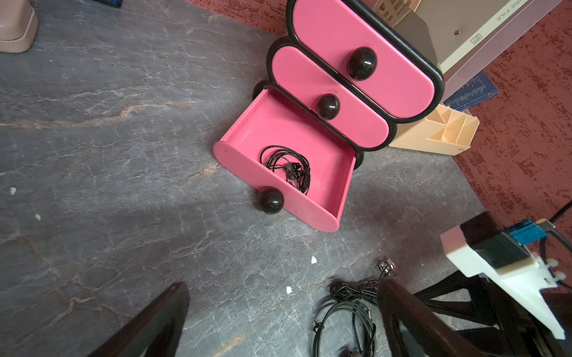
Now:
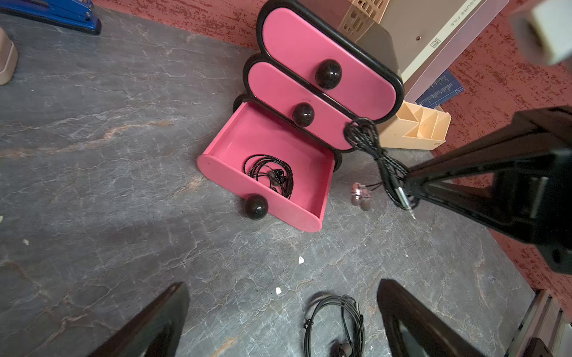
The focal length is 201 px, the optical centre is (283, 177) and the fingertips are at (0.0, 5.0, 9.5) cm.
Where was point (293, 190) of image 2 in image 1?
[310, 186]
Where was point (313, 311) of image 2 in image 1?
[325, 315]
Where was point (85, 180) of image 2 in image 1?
[99, 158]
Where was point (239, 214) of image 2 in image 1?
[253, 206]
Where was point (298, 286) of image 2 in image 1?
[309, 287]
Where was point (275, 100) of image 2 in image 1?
[299, 89]
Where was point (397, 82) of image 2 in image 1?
[437, 77]
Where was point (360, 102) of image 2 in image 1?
[392, 97]
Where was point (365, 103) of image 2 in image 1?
[398, 98]
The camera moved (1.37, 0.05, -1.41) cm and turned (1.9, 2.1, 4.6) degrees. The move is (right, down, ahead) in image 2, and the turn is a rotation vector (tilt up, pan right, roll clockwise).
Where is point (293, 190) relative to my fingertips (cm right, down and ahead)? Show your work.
Match in image 1: (310, 186)
Lens distortion: small
Without the rotation = (310, 186) rotated by (-1.9, -2.1, -4.6) degrees = (303, 191)
Parallax in x = 303 − 293 = 10 px
Pixels from centre = 303 − 283 = 20 px
Depth = (focal length × move right − pixels from centre × move ahead) ÷ parallax = (201 × 1.37 − 20 × (-1.41)) ÷ 10 = (275.37 − (-28.2)) ÷ 10 = 303.57 ÷ 10 = 30.4 cm
Right of the camera = (x − centre x) × depth ÷ focal length = (293 − 283) × 30.4 ÷ 201 = 1.5 cm
Down from the camera = (y − centre y) × depth ÷ focal length = (190 − 177) × 30.4 ÷ 201 = 2.0 cm
From the fingertips = (right, down, depth) − fingertips = (1.5, 2.0, 30.4) − (0.0, 5.0, 9.5) = (1.5, -3.0, 20.9) cm
Between the fingers? no
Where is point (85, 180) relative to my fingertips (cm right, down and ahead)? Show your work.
Match in image 1: (99, 158)
Lens distortion: small
Without the rotation = (99, 158) rotated by (-1.9, -2.1, -4.6) degrees = (85, 180)
Parallax in x = 85 − 85 = 0 px, too small to triangulate
Depth by eye ≈ 21.0 cm
Right of the camera = (x − centre x) × depth ÷ focal length = (85 − 283) × 21.0 ÷ 201 = -20.7 cm
Down from the camera = (y − centre y) × depth ÷ focal length = (180 − 177) × 21.0 ÷ 201 = 0.3 cm
From the fingertips = (right, down, depth) − fingertips = (-20.7, 0.3, 21.0) − (0.0, 5.0, 9.5) = (-20.7, -4.7, 11.5) cm
Between the fingers? no
